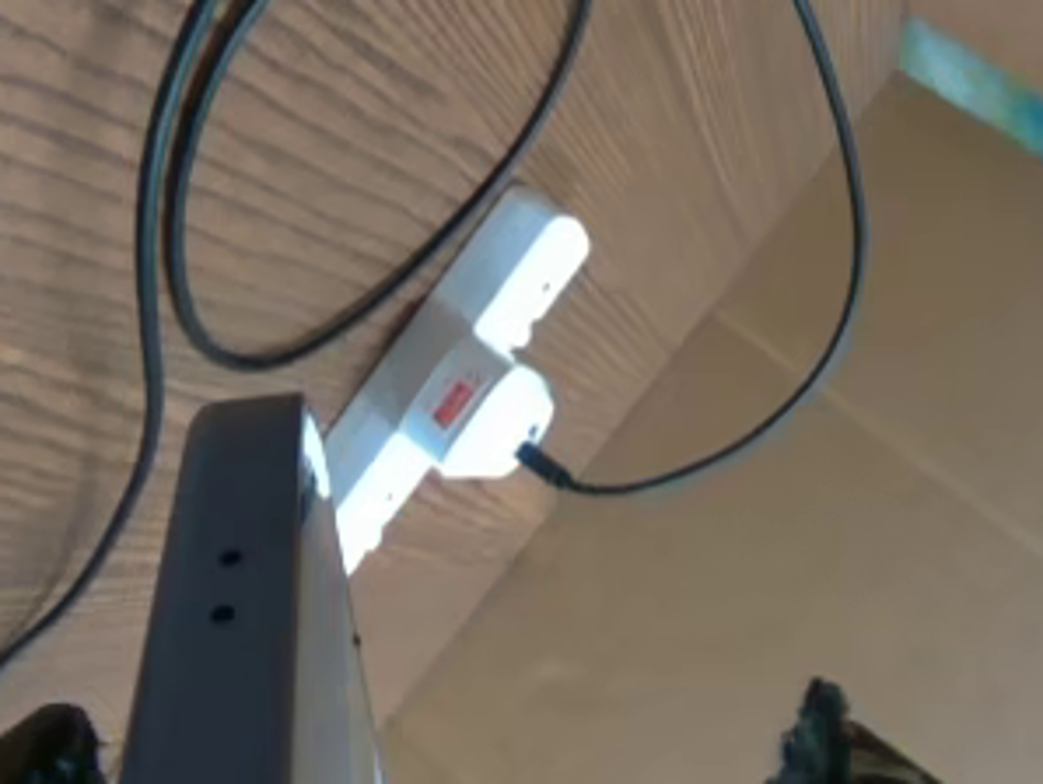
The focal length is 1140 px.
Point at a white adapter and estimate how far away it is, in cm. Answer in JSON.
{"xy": [446, 411], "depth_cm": 41.8}
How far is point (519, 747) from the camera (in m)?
0.801
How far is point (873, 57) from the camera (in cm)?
72.5
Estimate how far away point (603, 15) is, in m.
0.410
